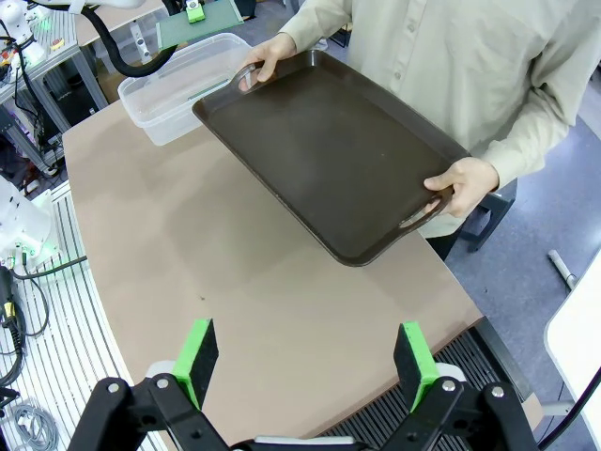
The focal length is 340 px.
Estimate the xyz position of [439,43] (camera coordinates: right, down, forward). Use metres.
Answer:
(0.213, -0.292, 0.438)

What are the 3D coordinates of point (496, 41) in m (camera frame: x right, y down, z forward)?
(0.275, -0.269, 0.369)

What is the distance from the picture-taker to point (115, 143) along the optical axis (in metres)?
0.722

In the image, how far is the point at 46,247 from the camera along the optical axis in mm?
726

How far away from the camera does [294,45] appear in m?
0.569

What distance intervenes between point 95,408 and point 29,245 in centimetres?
89.1

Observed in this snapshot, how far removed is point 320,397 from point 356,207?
30.6 centimetres

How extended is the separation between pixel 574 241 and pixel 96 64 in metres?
2.923

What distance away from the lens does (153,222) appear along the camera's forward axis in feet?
2.073

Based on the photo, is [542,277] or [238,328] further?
[542,277]

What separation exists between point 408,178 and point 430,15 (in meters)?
0.262

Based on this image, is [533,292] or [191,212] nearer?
[191,212]

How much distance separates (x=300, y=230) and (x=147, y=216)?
1.018 ft

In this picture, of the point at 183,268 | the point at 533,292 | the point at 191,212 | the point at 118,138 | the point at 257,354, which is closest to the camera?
the point at 257,354

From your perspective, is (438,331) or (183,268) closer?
(438,331)

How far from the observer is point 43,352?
0.630 meters

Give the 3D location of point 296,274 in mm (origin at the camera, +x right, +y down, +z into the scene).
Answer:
(-9, 74, 590)

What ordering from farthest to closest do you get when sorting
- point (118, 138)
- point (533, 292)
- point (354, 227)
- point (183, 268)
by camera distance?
point (533, 292)
point (118, 138)
point (183, 268)
point (354, 227)

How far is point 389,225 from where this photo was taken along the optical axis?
0.455 m

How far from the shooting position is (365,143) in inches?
20.65

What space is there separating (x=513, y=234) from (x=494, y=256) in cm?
20.7

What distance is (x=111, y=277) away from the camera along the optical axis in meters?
0.581

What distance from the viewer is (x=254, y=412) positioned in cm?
48.7
